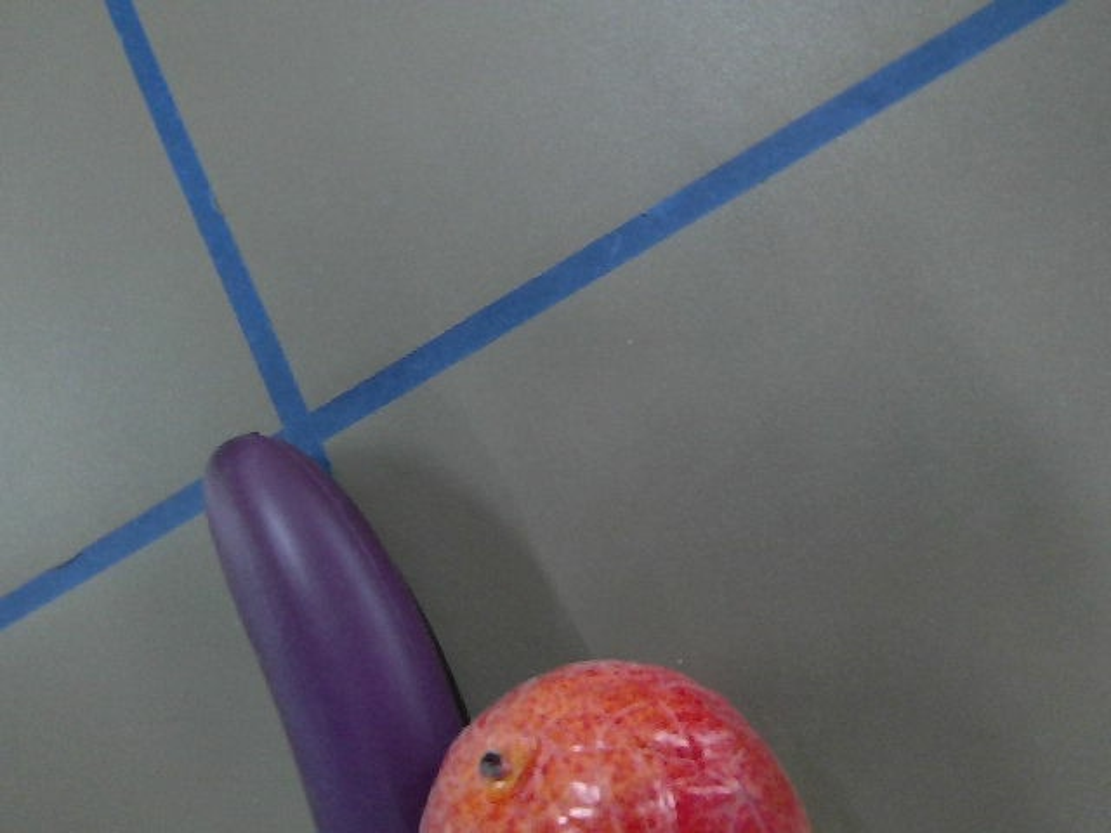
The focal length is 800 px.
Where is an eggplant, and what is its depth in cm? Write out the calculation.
Position in the image: (365, 695)
Edge pixels: (258, 659), (415, 601)
Size in pixels = √((415 - 258)² + (659 - 601)²) = 167 px
True size ≈ 4.2 cm
Distance = focal length · true size / size in pixels = 800 · 4.2 / 167 = 20.1 cm
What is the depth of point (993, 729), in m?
0.183
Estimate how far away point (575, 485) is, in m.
0.218
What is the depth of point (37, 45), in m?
0.298
